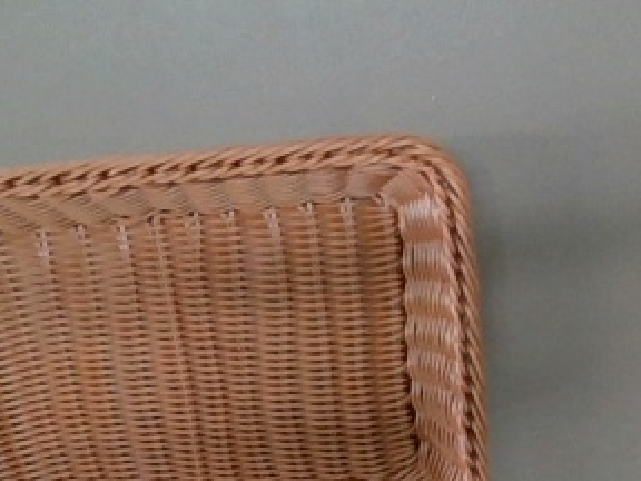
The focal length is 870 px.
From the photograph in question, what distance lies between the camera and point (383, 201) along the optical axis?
484 mm

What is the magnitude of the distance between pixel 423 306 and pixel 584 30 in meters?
0.169

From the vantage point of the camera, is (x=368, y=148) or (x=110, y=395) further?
(x=110, y=395)

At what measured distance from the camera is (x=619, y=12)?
469 millimetres

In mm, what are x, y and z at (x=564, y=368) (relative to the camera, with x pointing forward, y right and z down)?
(506, 146, 77)

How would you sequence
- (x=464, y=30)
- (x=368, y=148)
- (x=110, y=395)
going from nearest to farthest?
1. (x=368, y=148)
2. (x=464, y=30)
3. (x=110, y=395)

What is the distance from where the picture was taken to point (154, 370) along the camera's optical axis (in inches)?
20.14

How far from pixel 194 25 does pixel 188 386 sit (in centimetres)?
20.2

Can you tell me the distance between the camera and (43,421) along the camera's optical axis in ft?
1.707

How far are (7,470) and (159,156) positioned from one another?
23.5 cm

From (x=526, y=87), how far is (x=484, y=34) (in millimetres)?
36

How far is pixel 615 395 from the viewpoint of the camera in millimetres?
507

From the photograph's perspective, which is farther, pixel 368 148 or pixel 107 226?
pixel 107 226

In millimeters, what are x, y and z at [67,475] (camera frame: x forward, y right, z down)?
(527, -156, 145)

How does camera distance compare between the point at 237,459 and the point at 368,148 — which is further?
the point at 237,459

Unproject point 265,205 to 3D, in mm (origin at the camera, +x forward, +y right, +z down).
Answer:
(485, -29, -17)

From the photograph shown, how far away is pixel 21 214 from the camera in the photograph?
47.6 cm

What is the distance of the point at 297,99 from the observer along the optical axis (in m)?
0.485

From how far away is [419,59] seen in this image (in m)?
0.478

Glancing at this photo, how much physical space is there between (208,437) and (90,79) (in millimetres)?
214

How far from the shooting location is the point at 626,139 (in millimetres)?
481

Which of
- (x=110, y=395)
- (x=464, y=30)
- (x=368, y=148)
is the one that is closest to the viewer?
(x=368, y=148)
